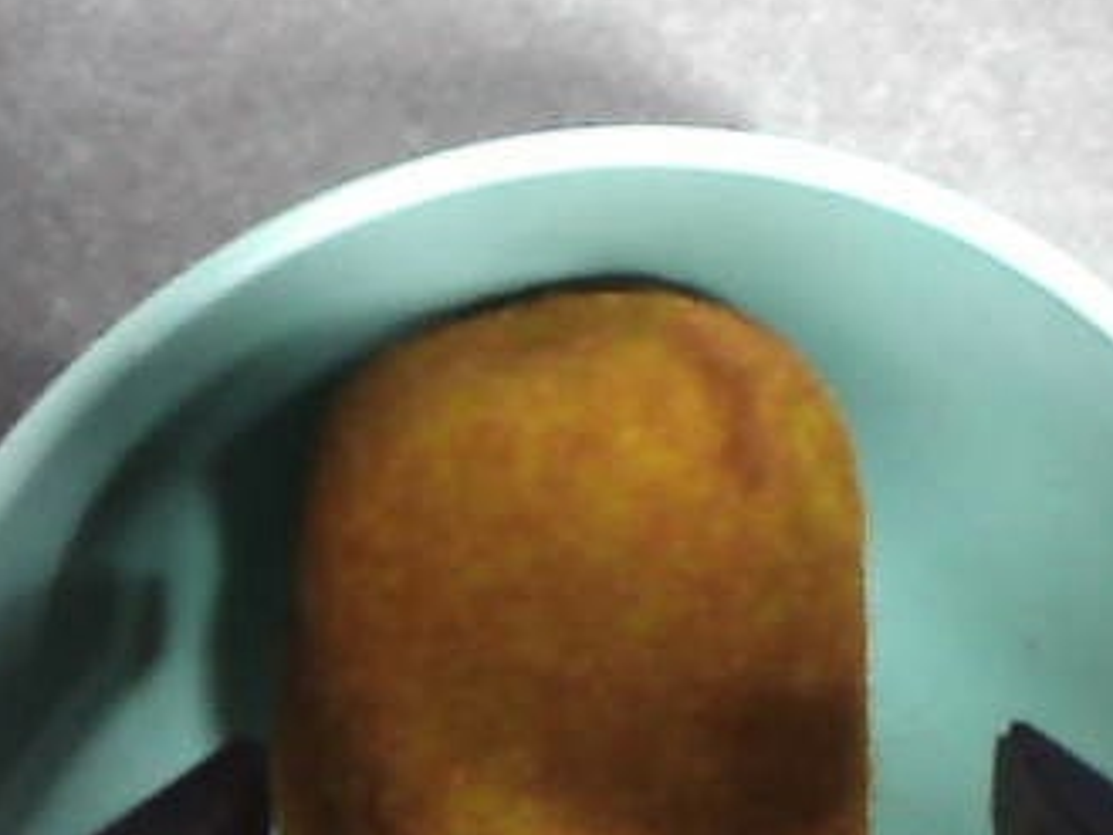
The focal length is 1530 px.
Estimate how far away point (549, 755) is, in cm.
11.7
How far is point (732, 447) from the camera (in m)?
0.125
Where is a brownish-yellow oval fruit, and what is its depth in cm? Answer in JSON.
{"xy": [570, 728], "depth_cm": 11.7}
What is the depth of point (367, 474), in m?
0.126
